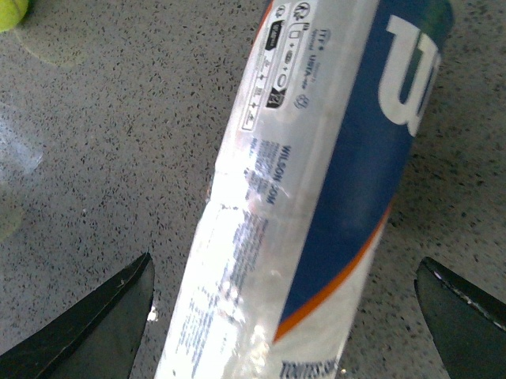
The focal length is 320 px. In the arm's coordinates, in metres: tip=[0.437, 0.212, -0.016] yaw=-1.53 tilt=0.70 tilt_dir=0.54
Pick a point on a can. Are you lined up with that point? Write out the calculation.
Can: pixel (294, 283)
Spot straight below the gripper: (317, 246)
Error right in the image ≈ 0.005 m, after correcting for the viewing angle (in raw pixels, the point is left of the landing spot)
Error up in the image ≈ -0.006 m
Image right, in the arm's axes = (cos(yaw), sin(yaw)) = (cos(-1.53), sin(-1.53)) = (0.041, -0.999)
Image up, in the arm's axes = (-sin(yaw), cos(yaw)) = (0.999, 0.041)
Move = error right × image right + error up × image up = 0.005 × (0.041, -0.999) + (-0.006) × (0.999, 0.041) = (-0.006, -0.005) m
Goal = tip + move = (0.437, 0.212) + (-0.006, -0.005) = (0.431, 0.207) m
Length of the move = √((-0.006)² + (-0.005)²) = 0.008 m
Lined up (within 0.02 m)? 0.008 < 0.02, so yes
